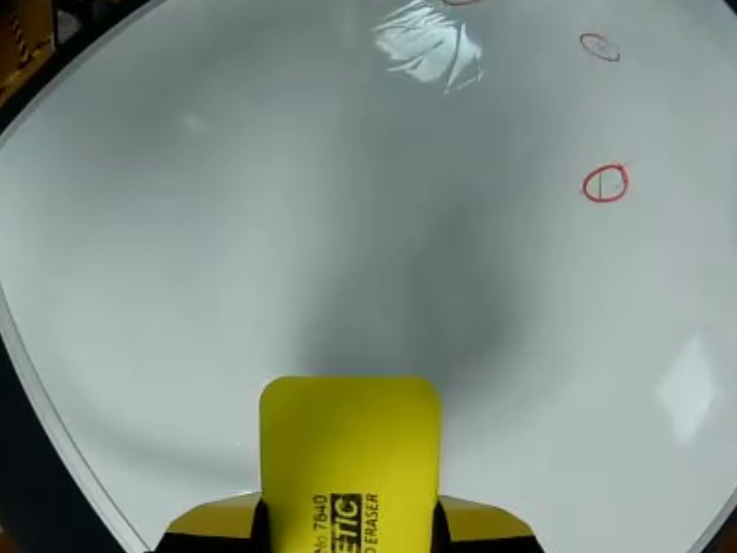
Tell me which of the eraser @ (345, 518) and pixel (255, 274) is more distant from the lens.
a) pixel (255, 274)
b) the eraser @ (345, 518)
a) pixel (255, 274)
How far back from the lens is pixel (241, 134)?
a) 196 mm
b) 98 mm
a) 196 mm
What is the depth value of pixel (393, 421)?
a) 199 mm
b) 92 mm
b) 92 mm
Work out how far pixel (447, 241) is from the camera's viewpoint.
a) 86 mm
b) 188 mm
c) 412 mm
b) 188 mm
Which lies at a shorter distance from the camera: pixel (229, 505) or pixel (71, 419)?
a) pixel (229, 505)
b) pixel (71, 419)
a) pixel (229, 505)
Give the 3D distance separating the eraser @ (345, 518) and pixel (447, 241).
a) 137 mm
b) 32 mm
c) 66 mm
a) 137 mm
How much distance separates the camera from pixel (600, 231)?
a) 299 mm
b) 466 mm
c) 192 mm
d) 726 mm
c) 192 mm
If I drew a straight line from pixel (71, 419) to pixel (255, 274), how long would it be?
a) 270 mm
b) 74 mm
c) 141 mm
c) 141 mm
